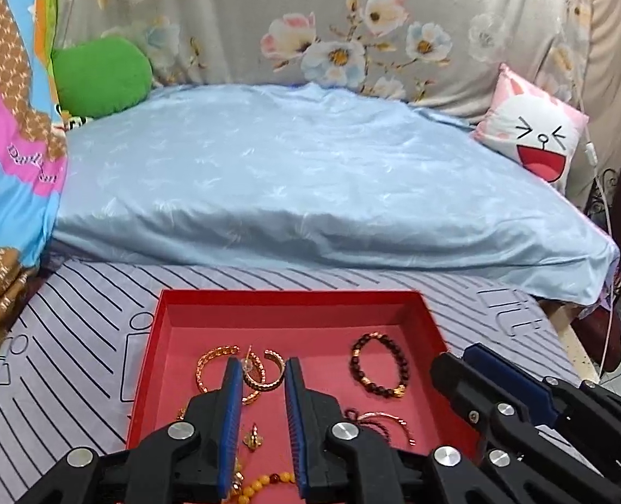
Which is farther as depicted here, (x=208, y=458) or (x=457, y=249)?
(x=457, y=249)

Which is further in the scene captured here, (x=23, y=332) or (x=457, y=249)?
(x=457, y=249)

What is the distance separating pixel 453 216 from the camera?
50.3cm

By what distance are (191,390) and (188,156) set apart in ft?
1.393

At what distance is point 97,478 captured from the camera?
0.050 metres

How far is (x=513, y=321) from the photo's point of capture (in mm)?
367

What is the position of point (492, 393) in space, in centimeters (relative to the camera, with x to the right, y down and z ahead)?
(7.5, 5.3, 11.1)

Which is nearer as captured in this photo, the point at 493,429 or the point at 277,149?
the point at 493,429

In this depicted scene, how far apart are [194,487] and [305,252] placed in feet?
1.308

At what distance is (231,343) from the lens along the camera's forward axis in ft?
0.940

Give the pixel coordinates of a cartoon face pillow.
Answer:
[534, 136]

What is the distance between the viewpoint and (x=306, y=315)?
0.305 m

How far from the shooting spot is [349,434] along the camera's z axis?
74 mm

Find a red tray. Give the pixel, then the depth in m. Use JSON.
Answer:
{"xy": [428, 322], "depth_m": 0.288}

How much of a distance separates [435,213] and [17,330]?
579 mm

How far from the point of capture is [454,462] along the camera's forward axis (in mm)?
63

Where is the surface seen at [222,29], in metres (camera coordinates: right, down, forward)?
(-0.247, -0.722, 0.873)

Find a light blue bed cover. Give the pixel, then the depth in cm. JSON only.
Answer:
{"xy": [317, 172], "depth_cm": 54.4}

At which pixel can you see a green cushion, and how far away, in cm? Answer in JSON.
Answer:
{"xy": [102, 74], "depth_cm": 72.7}

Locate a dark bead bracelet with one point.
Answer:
(379, 367)

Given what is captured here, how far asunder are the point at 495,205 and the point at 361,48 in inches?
29.17

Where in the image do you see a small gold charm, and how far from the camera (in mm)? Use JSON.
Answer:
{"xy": [254, 438], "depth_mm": 217}

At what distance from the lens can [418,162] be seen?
0.673 metres
